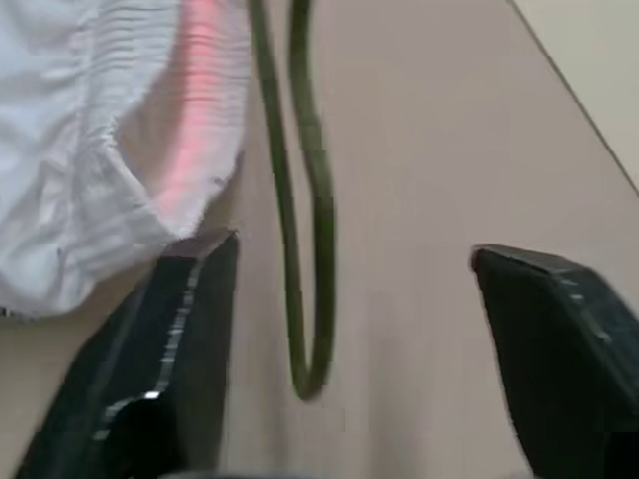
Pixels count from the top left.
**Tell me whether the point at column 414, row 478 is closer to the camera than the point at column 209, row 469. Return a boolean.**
false

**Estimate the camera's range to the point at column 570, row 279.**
approx. 76 mm

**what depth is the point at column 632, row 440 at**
approx. 63 mm

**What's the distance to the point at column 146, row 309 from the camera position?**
approx. 69 mm

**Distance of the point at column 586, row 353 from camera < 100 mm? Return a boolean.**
true

